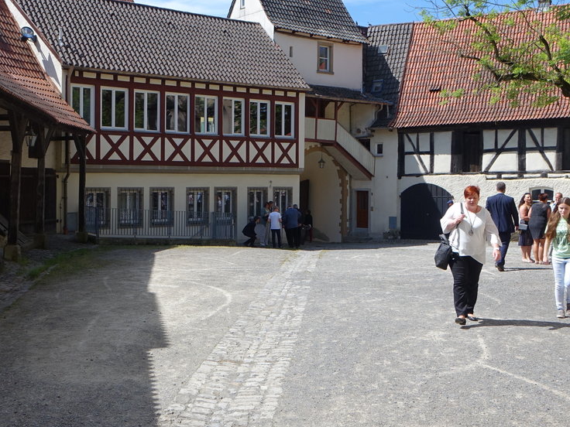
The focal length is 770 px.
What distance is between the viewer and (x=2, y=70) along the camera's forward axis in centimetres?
1826

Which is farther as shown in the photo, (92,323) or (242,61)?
(242,61)

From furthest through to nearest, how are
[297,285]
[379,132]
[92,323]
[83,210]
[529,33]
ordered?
[379,132]
[529,33]
[83,210]
[297,285]
[92,323]

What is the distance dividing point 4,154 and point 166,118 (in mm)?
7359

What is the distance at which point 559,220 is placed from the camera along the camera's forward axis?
1016 centimetres

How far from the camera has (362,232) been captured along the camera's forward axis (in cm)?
3307

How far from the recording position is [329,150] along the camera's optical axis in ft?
103

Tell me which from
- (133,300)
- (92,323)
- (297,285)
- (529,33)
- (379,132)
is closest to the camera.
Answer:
(92,323)

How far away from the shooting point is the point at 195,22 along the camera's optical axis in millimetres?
28251

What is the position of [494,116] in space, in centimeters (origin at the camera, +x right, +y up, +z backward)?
(771, 361, -2897)

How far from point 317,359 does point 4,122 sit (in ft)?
45.3

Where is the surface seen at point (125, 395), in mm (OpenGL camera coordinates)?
(-1338, -1530, -6454)

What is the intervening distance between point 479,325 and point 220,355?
3.35 meters

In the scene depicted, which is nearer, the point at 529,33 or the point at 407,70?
the point at 529,33

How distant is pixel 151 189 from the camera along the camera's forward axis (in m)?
25.0

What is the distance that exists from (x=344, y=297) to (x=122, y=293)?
3.39 m

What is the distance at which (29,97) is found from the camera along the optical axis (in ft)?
55.3

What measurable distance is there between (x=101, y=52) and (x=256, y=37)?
7740 millimetres

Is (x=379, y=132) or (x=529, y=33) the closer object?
(x=529, y=33)

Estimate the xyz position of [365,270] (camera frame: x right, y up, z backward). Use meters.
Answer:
(1.63, -1.16, -16.06)

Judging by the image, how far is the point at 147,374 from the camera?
714 centimetres

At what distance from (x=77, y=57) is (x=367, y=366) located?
58.3 ft

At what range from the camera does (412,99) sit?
1255 inches
